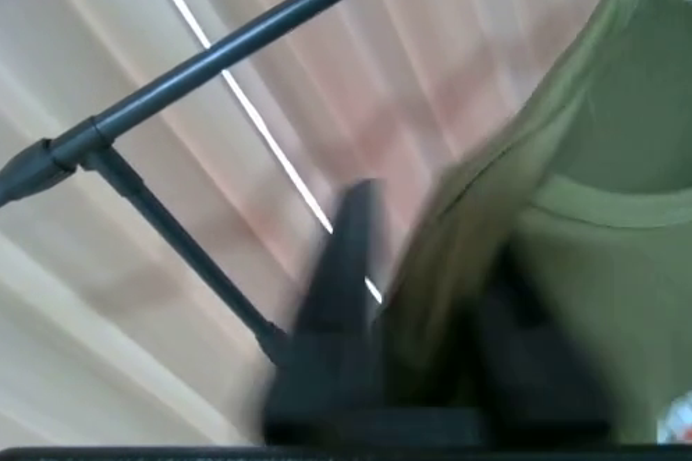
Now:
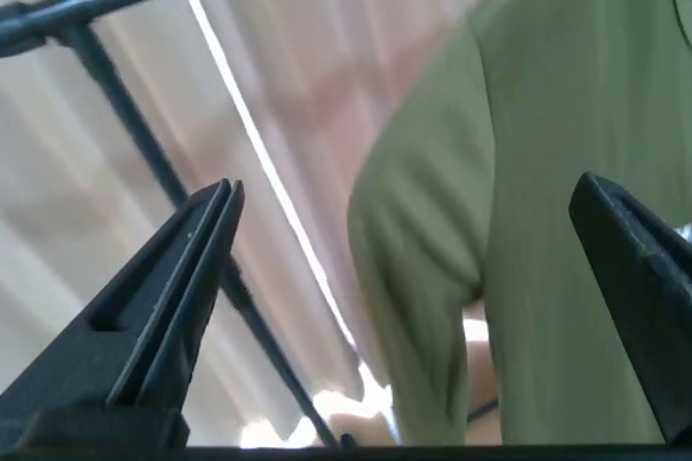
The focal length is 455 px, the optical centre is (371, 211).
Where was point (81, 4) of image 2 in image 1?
[96, 132]
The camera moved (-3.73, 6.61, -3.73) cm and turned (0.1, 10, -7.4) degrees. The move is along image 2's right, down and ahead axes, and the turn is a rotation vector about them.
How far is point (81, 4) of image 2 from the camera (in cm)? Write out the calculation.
Same point in image 1: (96, 132)
Lens distortion: small
Without the rotation = (96, 132) rotated by (-0.1, -10, 7.4) degrees = (-11, 77)
Shift in x = -11 - 81 = -92 px
Pixels from centre = -11 - 371 = -382 px
Depth = (focal length * move right - pixels from centre * move ahead) / shift = (455 * (-3.73) - (-382) * (-3.73)) / (-92) = (-1697.15 - 1424.86) / (-92) = -3122.01 / (-92) = 33.9 cm
